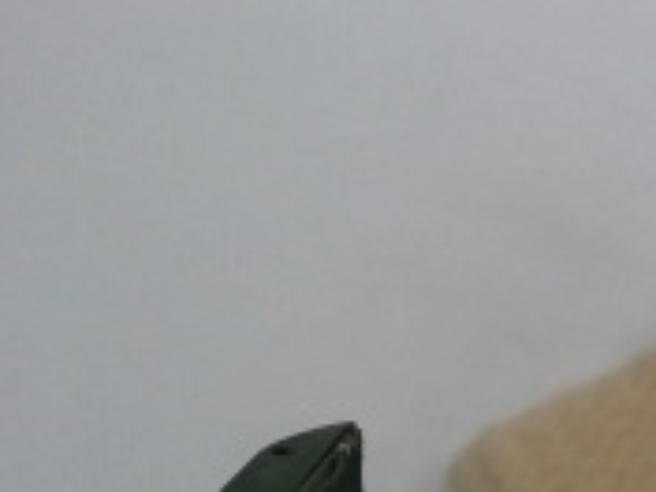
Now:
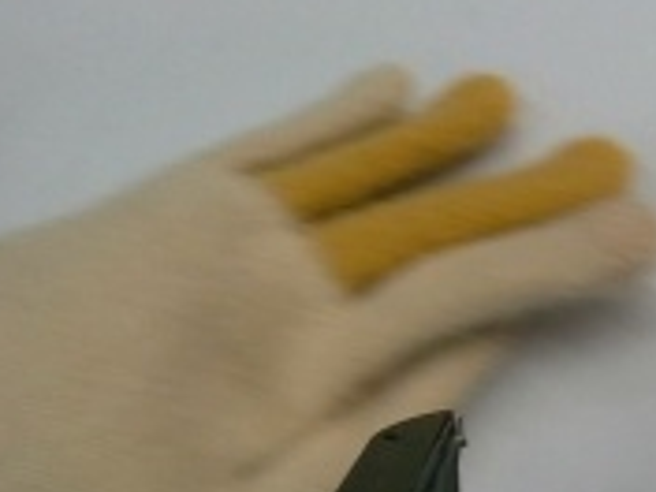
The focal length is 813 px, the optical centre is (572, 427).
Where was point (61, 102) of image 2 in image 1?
out of view
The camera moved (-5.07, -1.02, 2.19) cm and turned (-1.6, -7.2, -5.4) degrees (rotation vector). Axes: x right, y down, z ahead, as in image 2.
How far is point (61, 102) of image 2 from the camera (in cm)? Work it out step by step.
Same point in image 1: out of view, so can't triangulate
Depth ≈ 20.1 cm
